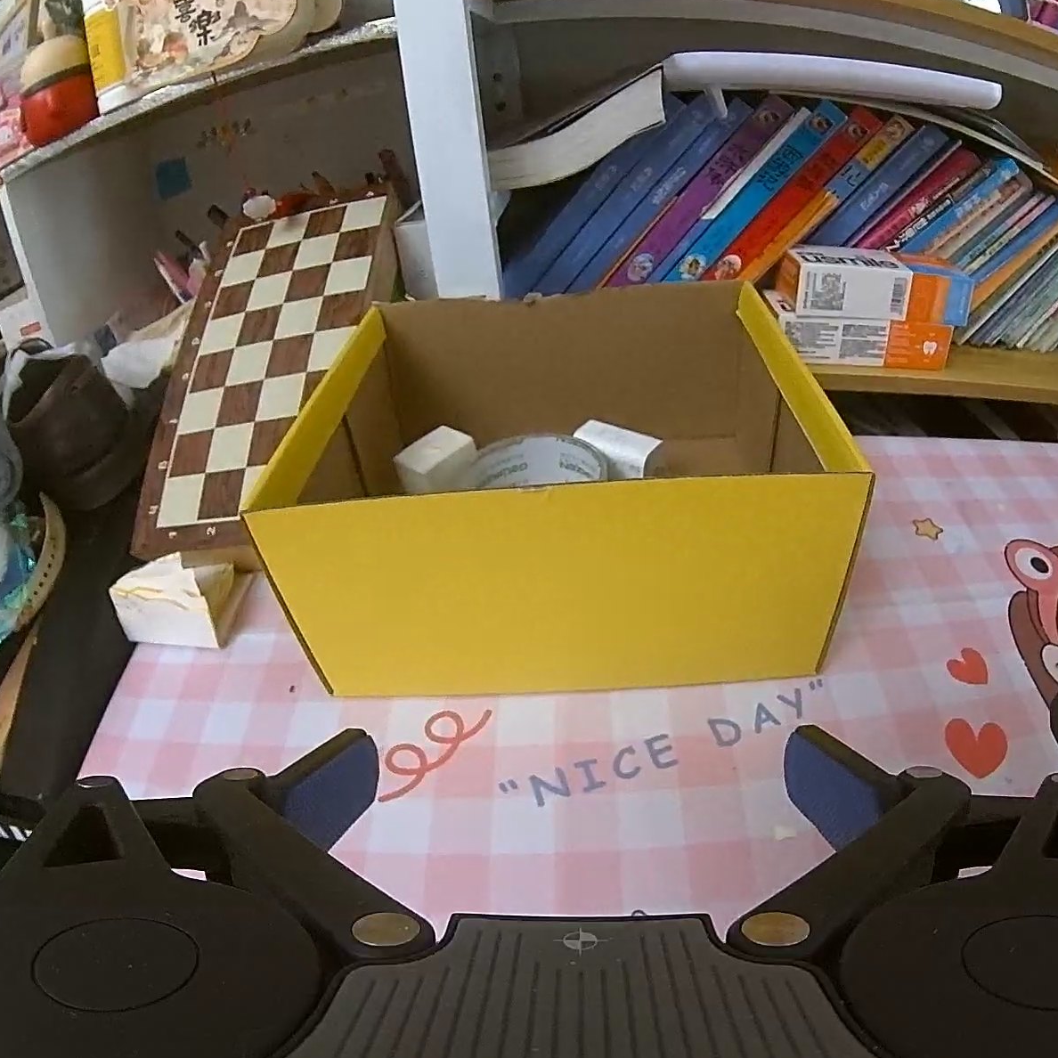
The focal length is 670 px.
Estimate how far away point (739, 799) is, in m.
0.261
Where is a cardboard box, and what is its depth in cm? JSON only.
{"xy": [712, 572], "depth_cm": 25.1}
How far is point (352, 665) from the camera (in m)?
0.292
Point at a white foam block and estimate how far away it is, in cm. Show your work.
Position in the image: (430, 467)
Opposite edges: (403, 484), (473, 440)
Apparent span = sqrt((473 - 403)**2 + (484 - 440)**2) = 83 px
Real span ~ 4.7 cm
Depth = focal length * real span / apparent span = 670 * 4.7 / 83 = 37.9 cm
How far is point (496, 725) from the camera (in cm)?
29.5
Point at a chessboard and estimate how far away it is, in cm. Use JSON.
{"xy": [287, 290], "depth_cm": 39.0}
